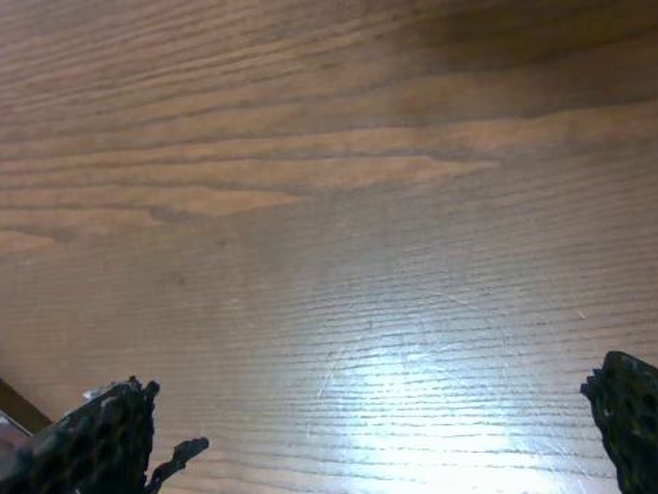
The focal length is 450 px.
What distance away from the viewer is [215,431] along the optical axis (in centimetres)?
28.6

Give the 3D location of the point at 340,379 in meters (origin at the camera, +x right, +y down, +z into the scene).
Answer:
(0.007, 0.076, 0.257)

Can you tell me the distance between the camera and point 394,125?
9.21 inches

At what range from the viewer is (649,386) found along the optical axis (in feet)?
0.239

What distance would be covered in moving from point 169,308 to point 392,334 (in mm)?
143

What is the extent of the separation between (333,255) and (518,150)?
0.367 ft

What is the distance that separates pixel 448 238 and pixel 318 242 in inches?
2.84

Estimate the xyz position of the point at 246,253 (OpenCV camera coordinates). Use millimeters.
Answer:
(-49, 4, 268)

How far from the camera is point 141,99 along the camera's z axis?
27.9cm

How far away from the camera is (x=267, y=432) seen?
10.82 inches

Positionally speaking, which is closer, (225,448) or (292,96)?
(292,96)

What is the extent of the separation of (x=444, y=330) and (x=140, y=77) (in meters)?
0.235

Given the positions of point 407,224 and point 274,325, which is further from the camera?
point 274,325

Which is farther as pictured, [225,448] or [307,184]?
[225,448]

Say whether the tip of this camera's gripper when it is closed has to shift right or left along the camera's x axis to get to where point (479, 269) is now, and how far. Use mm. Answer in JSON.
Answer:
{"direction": "right", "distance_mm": 73}

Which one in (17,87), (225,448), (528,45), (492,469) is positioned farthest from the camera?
(17,87)

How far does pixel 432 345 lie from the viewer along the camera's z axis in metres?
0.239

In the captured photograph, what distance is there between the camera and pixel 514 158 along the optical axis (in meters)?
0.217

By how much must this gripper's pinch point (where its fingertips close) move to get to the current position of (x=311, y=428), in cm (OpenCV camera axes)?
(-1.6, 7.4, 17.1)

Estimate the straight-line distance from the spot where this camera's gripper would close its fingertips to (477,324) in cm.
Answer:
15.4

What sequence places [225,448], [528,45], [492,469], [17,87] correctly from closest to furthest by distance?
[528,45] < [492,469] < [225,448] < [17,87]

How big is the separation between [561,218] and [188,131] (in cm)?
21.5

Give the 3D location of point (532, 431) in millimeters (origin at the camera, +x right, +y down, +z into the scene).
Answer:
(107, 97, 227)

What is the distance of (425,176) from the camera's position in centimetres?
23.1

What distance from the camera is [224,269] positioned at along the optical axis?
0.273 meters

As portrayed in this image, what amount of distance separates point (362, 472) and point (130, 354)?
0.548 feet

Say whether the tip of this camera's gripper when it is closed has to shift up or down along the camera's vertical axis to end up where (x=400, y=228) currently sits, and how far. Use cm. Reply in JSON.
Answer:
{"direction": "up", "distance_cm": 4.4}
